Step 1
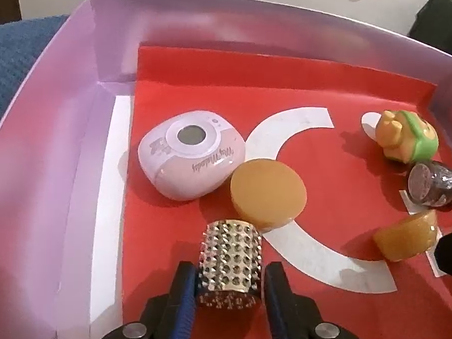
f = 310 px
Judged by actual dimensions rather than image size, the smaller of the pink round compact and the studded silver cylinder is the studded silver cylinder.
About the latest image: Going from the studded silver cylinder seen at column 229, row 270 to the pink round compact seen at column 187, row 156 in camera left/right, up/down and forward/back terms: 1.9 centimeters to the left, 4.5 centimeters up and 2.9 centimeters forward.
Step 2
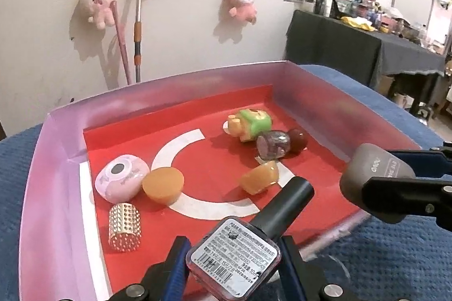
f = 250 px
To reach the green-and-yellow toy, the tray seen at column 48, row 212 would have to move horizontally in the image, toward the right.
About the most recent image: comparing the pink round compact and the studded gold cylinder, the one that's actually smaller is the studded gold cylinder.
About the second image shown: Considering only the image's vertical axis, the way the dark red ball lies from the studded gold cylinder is up.
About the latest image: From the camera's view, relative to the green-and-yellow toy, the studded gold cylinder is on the left.
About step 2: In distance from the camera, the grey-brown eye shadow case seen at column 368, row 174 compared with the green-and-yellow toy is closer.
